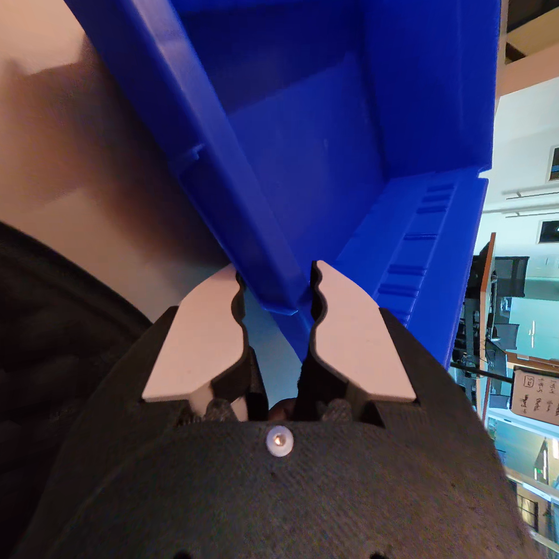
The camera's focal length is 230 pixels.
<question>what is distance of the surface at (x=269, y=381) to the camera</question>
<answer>Close to 7.0 inches.</answer>
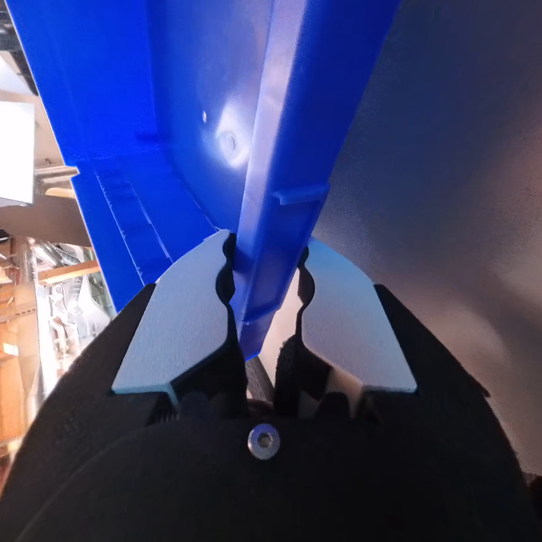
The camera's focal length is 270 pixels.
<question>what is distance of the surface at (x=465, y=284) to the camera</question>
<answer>Close to 4.3 inches.</answer>
